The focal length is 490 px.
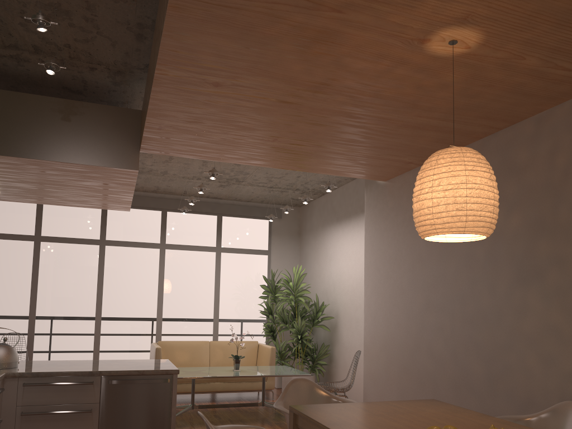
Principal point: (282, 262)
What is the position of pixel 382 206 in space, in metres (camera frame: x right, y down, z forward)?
(1.10, -0.61, 5.42)

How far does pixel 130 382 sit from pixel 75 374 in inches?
15.5

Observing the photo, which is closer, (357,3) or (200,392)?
(357,3)

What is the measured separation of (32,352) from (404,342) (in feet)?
20.4

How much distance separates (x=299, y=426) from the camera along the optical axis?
2830mm

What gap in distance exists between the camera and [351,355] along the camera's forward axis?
7465mm

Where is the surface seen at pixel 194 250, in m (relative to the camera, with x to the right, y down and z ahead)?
(-1.62, -0.22, 9.06)

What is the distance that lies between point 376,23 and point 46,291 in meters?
7.45

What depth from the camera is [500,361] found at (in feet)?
12.0

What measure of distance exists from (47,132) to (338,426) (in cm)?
356

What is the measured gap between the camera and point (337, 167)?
4.91 meters

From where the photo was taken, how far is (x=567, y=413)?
3042 millimetres

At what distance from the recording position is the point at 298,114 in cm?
357

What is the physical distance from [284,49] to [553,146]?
6.44ft

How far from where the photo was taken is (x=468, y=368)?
3993 mm

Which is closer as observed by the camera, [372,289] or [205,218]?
[372,289]

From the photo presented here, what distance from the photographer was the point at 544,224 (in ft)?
11.0

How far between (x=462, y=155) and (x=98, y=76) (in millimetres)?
3408

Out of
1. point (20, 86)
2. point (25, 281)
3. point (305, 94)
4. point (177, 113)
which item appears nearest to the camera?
point (305, 94)

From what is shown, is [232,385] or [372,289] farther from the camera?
[232,385]

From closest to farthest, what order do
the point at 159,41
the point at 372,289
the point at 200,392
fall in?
the point at 159,41, the point at 372,289, the point at 200,392

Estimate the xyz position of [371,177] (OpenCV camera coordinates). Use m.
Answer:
(0.95, -0.90, 5.25)

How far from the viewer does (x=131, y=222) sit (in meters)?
8.74
